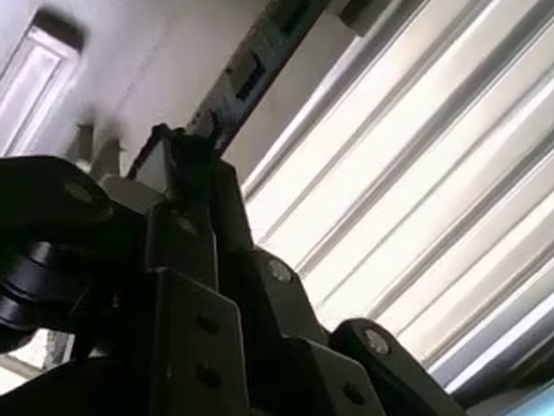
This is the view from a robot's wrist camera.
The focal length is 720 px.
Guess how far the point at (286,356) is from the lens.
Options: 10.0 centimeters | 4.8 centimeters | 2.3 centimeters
10.0 centimeters
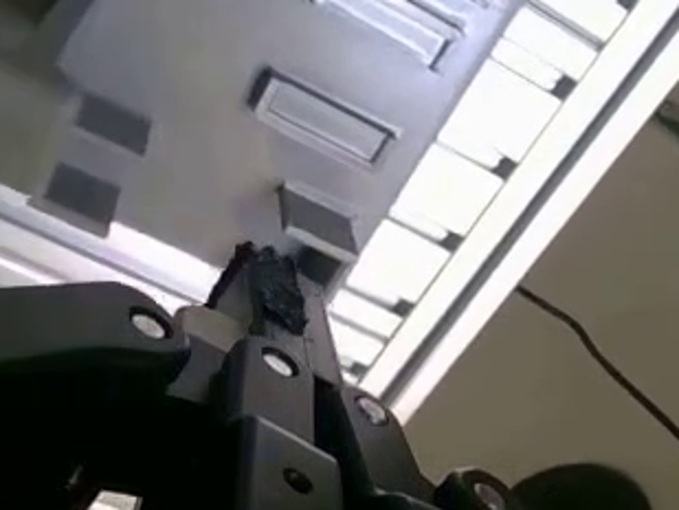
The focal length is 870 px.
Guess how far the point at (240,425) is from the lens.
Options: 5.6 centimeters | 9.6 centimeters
9.6 centimeters
